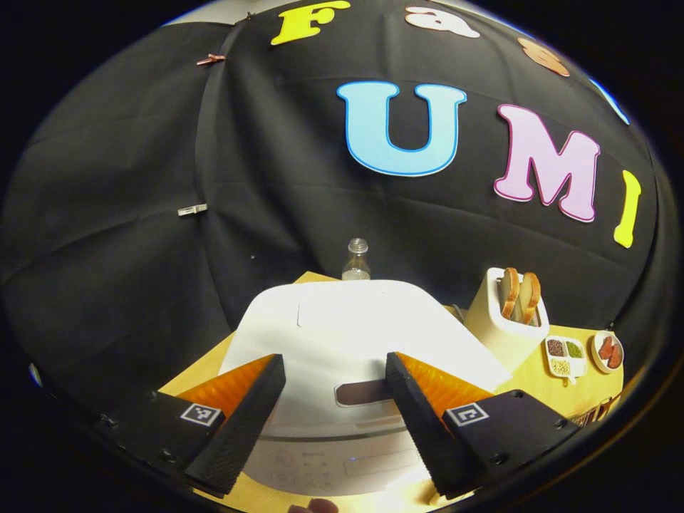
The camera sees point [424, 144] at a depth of 17.9 inches.
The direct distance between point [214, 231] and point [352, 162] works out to 21.5 inches.
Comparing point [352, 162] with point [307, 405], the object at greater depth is point [352, 162].
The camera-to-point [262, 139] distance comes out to 22.0 inches.
